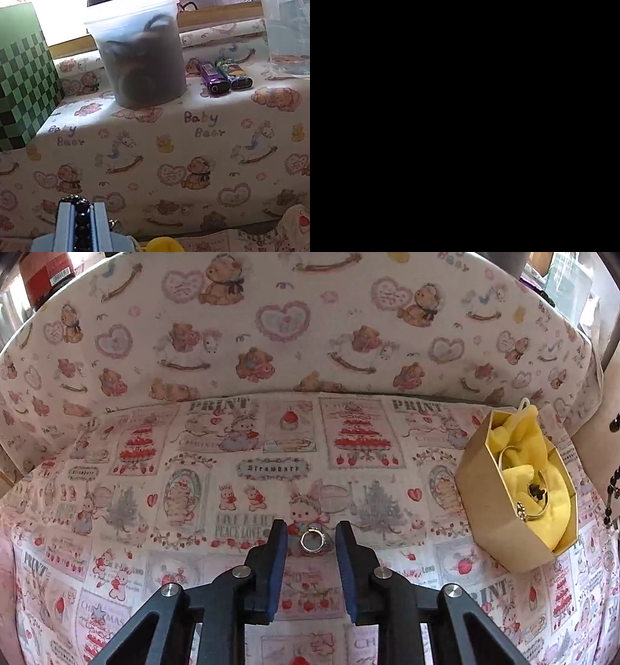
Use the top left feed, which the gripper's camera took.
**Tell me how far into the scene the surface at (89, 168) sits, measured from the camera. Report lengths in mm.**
approximately 286 mm

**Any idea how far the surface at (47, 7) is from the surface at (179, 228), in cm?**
approximately 62.3 cm

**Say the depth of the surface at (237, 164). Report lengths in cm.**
approximately 28.0 cm

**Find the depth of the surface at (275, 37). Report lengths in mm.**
approximately 285 mm

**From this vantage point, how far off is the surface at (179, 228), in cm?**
approximately 31.7 cm

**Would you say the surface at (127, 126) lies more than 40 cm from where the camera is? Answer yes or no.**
no

